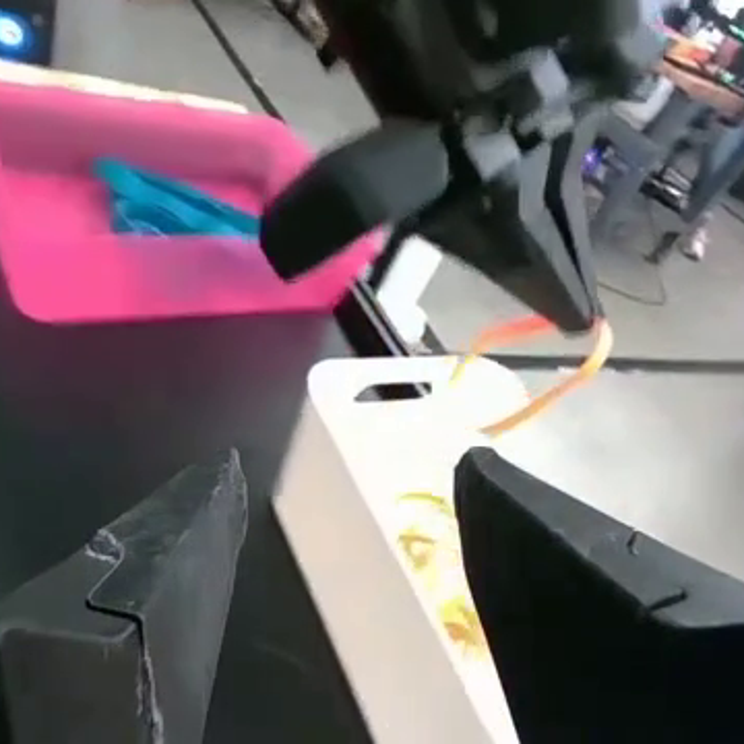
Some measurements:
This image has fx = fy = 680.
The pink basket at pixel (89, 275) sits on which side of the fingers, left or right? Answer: left
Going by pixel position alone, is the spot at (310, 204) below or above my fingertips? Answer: above
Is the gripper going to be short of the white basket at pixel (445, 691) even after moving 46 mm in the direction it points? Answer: yes
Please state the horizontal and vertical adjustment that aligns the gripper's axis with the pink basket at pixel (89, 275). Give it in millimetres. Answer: left 127 mm / down 29 mm
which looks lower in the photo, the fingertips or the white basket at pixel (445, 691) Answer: the white basket at pixel (445, 691)
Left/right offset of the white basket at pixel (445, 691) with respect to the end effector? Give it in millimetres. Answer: right 43 mm
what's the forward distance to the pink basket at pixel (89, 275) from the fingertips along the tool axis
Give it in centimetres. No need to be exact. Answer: 28 cm
